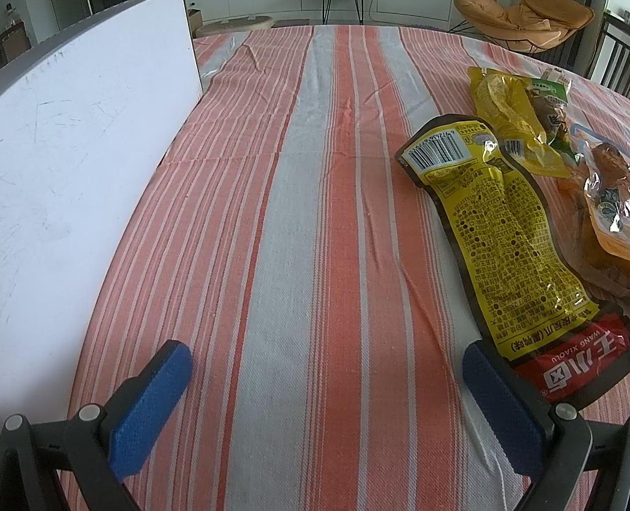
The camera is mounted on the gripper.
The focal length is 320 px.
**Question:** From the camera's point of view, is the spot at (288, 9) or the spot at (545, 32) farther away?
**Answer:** The spot at (288, 9)

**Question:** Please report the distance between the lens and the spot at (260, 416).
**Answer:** 10.6 cm

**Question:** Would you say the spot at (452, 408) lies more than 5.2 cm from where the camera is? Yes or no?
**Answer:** Yes

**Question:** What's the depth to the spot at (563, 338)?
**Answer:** 9.5 cm

